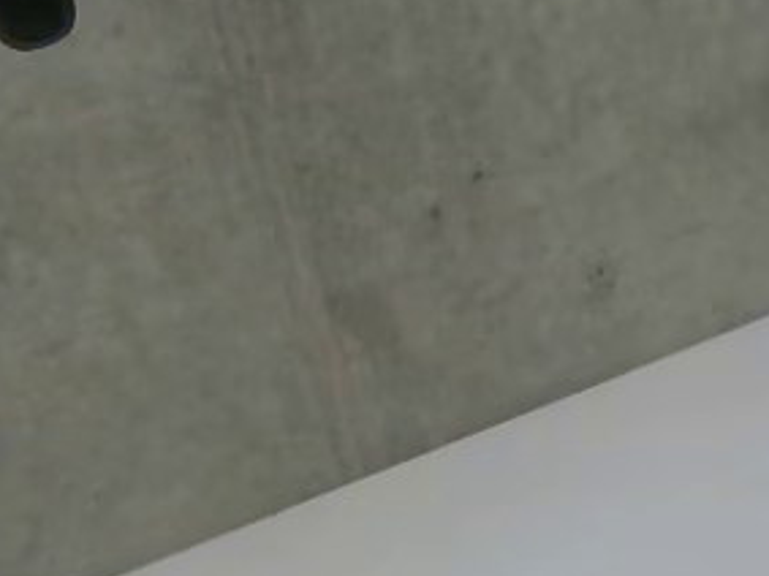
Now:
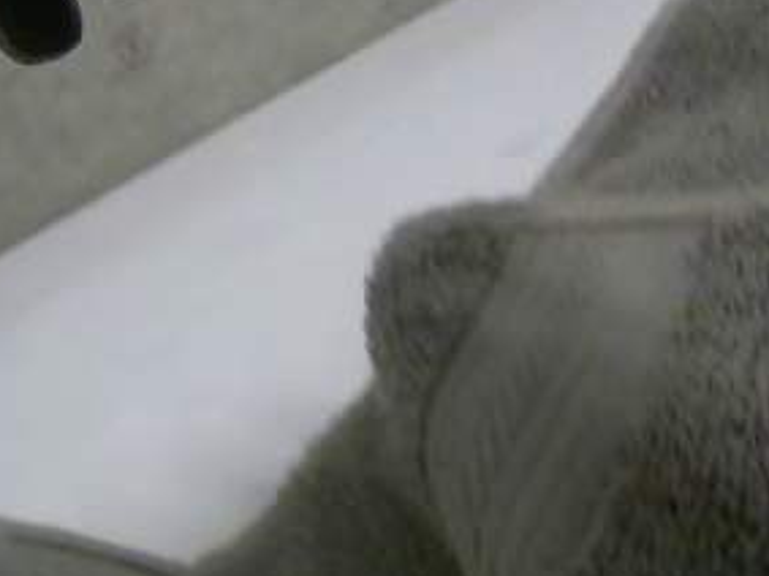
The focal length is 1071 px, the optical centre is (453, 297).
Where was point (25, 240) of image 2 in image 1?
[487, 428]
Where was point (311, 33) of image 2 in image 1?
[741, 289]
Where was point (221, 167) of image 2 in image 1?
[685, 402]
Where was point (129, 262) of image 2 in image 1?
[636, 478]
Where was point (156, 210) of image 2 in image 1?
[634, 431]
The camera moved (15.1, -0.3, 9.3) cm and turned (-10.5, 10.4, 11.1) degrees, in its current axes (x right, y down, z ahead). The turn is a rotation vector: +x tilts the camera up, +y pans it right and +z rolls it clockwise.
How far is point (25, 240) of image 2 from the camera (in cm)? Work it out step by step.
Same point in image 1: (487, 428)
Lens distortion: small
Without the rotation = (487, 428) rotated by (10.5, -10.4, -11.1) degrees = (298, 242)
Parallax in x = 298 - 25 = 273 px
Pixels from centre = 298 - 453 = -155 px
Depth = (focal length * move right - pixels from centre * move ahead) / parallax = (1071 * 15.1 - (-155) * 9.3) / 273 = (16172.1 - (-1441.5)) / 273 = 17613.6 / 273 = 64.5 cm
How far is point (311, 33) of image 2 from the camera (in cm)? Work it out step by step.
Same point in image 1: (741, 289)
Lens distortion: small
Without the rotation = (741, 289) rotated by (10.5, -10.4, -11.1) degrees = (519, 58)
Parallax in x = 519 - 311 = 208 px
Pixels from centre = 519 - 453 = 66 px
Depth = (focal length * move right - pixels from centre * move ahead) / parallax = (1071 * 15.1 - 66 * 9.3) / 208 = (16172.1 - 613.8) / 208 = 15558.3 / 208 = 74.8 cm
